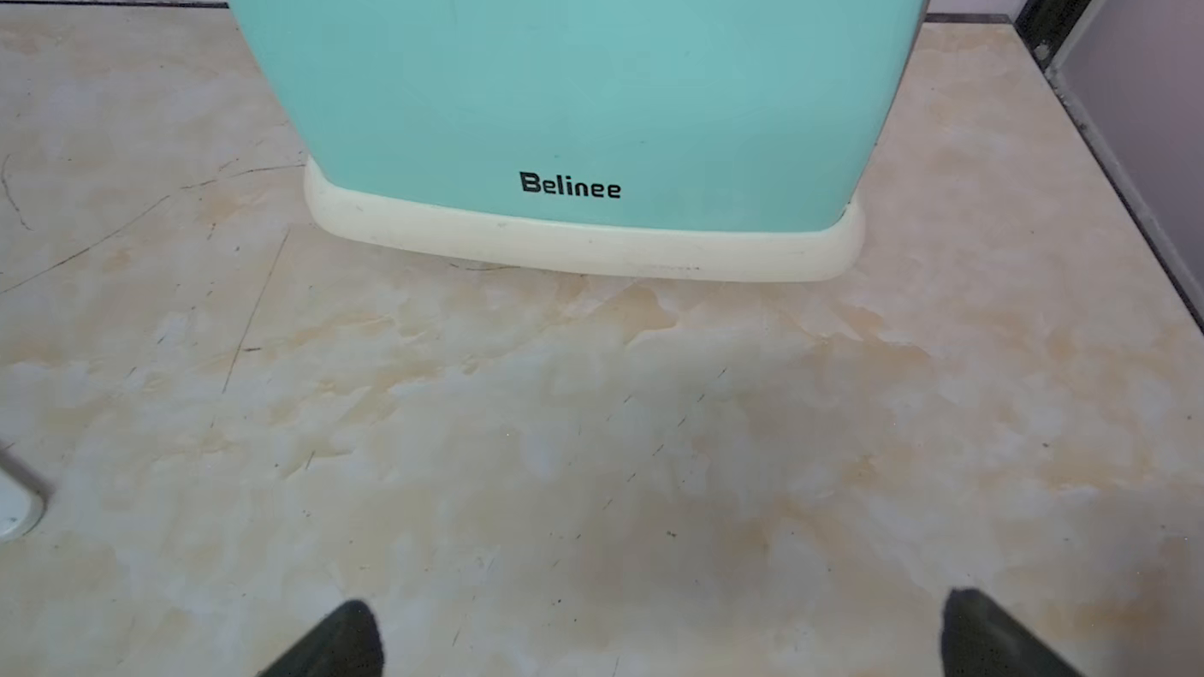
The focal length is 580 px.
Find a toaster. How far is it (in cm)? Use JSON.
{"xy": [567, 28], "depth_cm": 19.8}
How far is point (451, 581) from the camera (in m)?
0.220
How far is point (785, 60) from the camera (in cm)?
19.9
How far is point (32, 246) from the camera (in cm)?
29.0
